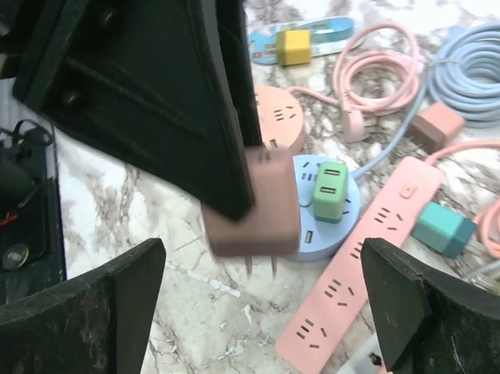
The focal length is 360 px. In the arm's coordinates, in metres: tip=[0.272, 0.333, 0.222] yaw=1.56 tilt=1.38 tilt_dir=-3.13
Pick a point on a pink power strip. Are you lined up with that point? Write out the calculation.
Pink power strip: pixel (307, 342)
Where the gripper would land, going straight down: (265, 247)
Error right in the image ≈ 0.008 m
Error up in the image ≈ -0.016 m
Image right, in the arm's axes = (cos(yaw), sin(yaw)) = (cos(1.56), sin(1.56)) = (0.011, 1.000)
Image up, in the arm's axes = (-sin(yaw), cos(yaw)) = (-1.000, 0.011)
Move = error right × image right + error up × image up = 0.008 × (0.011, 1.000) + (-0.016) × (-1.000, 0.011) = (0.016, 0.008) m
Target = tip + move = (0.272, 0.333) + (0.016, 0.008) = (0.288, 0.341) m
Length of the move = √(0.016² + 0.008²) = 0.018 m
Lined up (within 0.02 m)? 0.018 < 0.02, so yes
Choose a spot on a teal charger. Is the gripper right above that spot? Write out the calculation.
Teal charger: pixel (444, 230)
Where the gripper would land, going straight down: (265, 247)
Error right in the image ≈ 0.131 m
Error up in the image ≈ 0.068 m
Image right, in the arm's axes = (cos(yaw), sin(yaw)) = (cos(1.56), sin(1.56)) = (0.011, 1.000)
Image up, in the arm's axes = (-sin(yaw), cos(yaw)) = (-1.000, 0.011)
Move = error right × image right + error up × image up = 0.131 × (0.011, 1.000) + 0.068 × (-1.000, 0.011) = (-0.067, 0.132) m
Target = tip + move = (0.272, 0.333) + (-0.067, 0.132) = (0.205, 0.465) m
Length of the move = √((-0.067)² + 0.132²) = 0.148 m
Lined up (within 0.02 m)? 0.148 ≥ 0.02, so no
